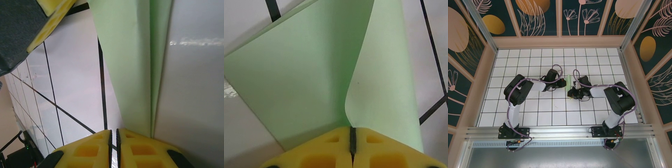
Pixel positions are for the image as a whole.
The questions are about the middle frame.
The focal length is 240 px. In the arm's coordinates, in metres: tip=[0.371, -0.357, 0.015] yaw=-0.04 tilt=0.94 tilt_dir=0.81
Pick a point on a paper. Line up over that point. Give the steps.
Paper: at (308, 75)
Where the gripper would land: (341, 137)
Gap right in the image ~ -0.018 m
Gap up in the image ~ 0.025 m
Image right, in the arm's axes = (cos(yaw), sin(yaw)) = (cos(-0.04), sin(-0.04)) = (0.999, -0.040)
Image up, in the arm's axes = (-sin(yaw), cos(yaw)) = (0.040, 0.999)
Move = gap right * image right + gap up * image up = -0.018 * (0.999, -0.040) + 0.025 * (0.040, 0.999) = (-0.017, 0.026) m
New position = tip + move = (0.371, -0.357) + (-0.017, 0.026) = (0.354, -0.331) m
Length of the move = sqrt((-0.017)**2 + 0.026**2) = 0.031 m
Already lined up (within 0.02 m)? 0.031 >= 0.02, so no
